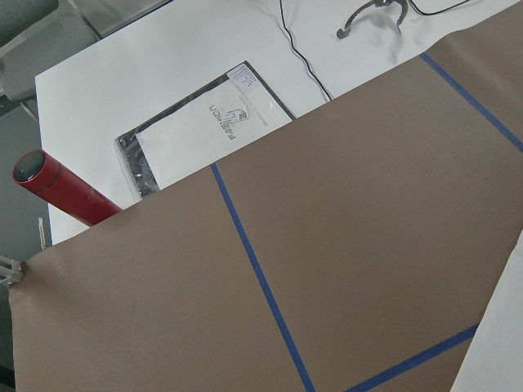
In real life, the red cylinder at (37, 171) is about 16.2 centimeters long.
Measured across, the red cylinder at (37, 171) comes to 5.8 centimeters.
